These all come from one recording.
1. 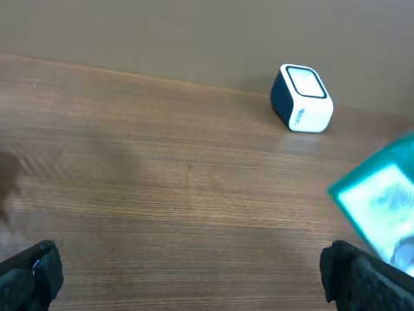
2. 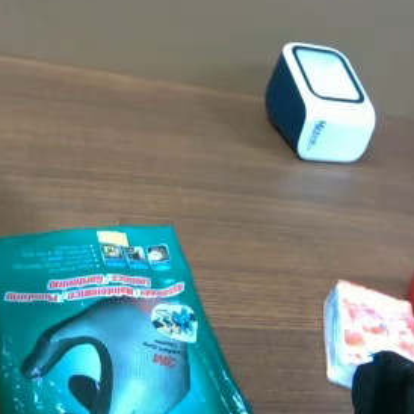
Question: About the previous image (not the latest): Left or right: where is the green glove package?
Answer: Right.

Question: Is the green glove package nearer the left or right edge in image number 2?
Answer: Left.

